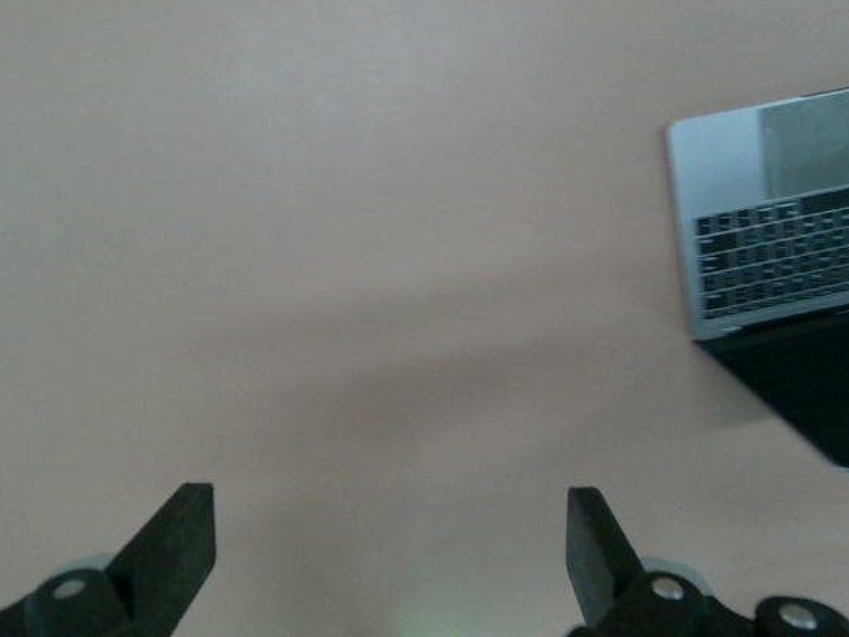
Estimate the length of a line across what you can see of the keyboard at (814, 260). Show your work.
True size: about 10.0 cm
Edges: (802, 197), (822, 296)
Size in pixels = sqrt((822 - 802)^2 + (296 - 197)^2) = 101 px
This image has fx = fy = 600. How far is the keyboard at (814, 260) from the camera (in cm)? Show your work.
Distance = focal length * true size / size in pixels = 600 * 10.0 / 101 = 59.4 cm
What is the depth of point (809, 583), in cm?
64.1
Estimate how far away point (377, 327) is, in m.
0.563
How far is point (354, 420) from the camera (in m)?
0.578
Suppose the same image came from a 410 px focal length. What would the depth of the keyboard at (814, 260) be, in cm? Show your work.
Distance = focal length * true size / size in pixels = 410 * 10.0 / 101 = 40.6 cm
